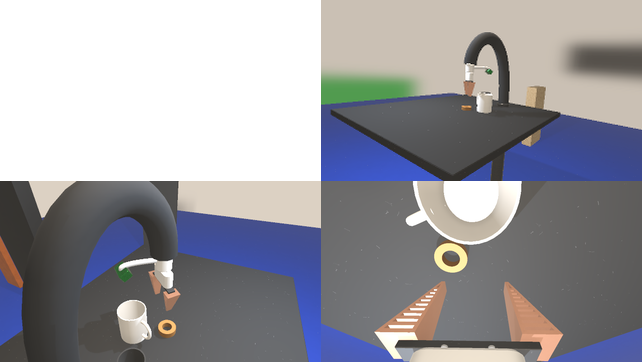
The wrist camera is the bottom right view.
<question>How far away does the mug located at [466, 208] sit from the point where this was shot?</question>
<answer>Approximately 19.9 cm.</answer>
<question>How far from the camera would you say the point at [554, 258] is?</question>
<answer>25.7 cm from the camera.</answer>
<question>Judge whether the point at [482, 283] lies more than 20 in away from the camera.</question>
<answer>No</answer>
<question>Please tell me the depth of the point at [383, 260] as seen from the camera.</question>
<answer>I'd say 24.3 cm.</answer>
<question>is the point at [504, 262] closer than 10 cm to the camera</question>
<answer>No</answer>
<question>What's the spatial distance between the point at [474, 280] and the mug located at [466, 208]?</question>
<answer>~14.3 cm</answer>
